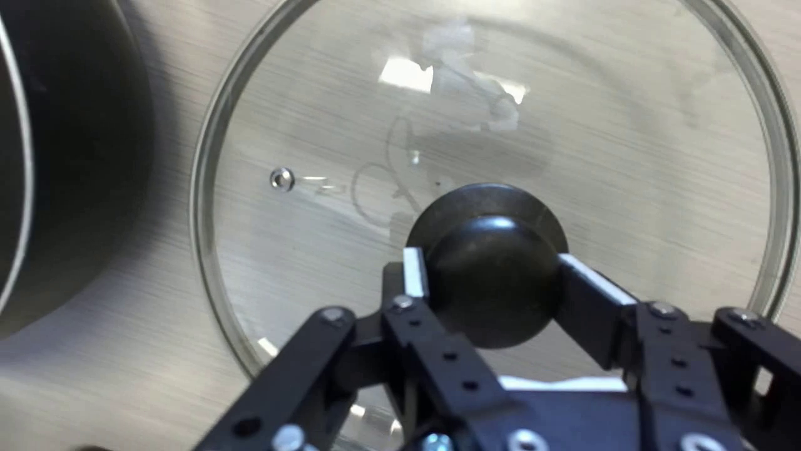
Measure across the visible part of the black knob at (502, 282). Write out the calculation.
Real span ~ 5.7 cm
Endpoints: (464, 186), (525, 341)
Span in the image = sqrt((525 - 464)**2 + (341 - 186)**2) = 167 px
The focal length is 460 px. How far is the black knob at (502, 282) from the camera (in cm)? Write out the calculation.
Depth = focal length * real span / span in the image = 460 * 5.7 / 167 = 15.7 cm
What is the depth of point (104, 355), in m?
0.303
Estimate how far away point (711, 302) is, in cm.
26.7
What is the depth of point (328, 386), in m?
0.101
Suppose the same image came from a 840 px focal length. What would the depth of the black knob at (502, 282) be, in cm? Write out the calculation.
Depth = focal length * real span / span in the image = 840 * 5.7 / 167 = 28.7 cm
